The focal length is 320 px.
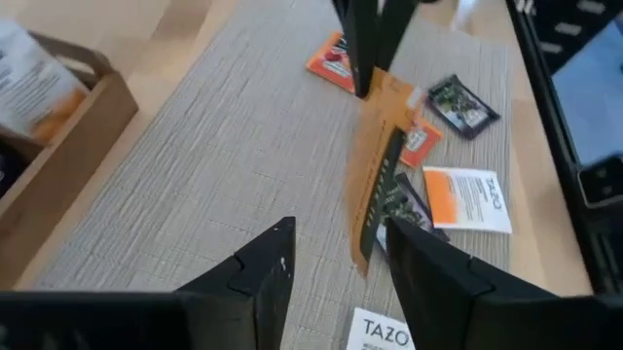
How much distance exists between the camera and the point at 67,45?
0.812 feet

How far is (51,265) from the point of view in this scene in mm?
233

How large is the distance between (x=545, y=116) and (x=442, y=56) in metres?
0.14

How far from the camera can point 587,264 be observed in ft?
0.94

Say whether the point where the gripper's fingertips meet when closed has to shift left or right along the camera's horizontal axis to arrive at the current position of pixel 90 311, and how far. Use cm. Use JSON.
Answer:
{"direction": "left", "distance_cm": 3.5}

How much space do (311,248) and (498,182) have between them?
203 millimetres

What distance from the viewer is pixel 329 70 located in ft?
1.19

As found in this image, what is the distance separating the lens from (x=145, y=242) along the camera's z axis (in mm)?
250

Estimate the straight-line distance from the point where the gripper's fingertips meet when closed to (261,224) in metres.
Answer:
0.17

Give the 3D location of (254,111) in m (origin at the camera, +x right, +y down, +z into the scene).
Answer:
(-0.062, -0.069, 0.325)

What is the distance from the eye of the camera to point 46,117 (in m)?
0.25

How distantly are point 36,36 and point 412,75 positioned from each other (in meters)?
0.36

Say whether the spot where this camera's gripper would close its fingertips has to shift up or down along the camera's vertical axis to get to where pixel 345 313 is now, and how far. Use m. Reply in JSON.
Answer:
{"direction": "down", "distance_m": 0.085}

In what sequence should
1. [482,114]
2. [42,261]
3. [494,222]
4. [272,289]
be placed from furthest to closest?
1. [482,114]
2. [494,222]
3. [42,261]
4. [272,289]

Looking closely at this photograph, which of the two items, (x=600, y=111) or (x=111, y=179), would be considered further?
(x=600, y=111)

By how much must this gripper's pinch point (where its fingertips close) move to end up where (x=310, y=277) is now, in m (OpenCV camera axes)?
(-0.014, 0.060, 0.142)

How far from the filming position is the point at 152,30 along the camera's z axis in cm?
36.4

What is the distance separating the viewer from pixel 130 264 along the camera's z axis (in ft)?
0.79

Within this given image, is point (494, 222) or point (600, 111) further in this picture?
point (600, 111)

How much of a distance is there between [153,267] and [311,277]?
0.404ft

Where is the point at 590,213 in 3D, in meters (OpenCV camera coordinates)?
(0.268, 0.034, 0.303)

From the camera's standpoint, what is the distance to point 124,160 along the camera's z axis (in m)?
0.28

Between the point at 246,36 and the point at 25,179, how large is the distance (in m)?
0.26

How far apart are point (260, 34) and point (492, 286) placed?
15.25 inches

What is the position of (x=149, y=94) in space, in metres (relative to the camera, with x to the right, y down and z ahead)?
(-0.169, -0.086, 0.320)

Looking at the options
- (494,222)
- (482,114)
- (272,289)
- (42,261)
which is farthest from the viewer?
(482,114)
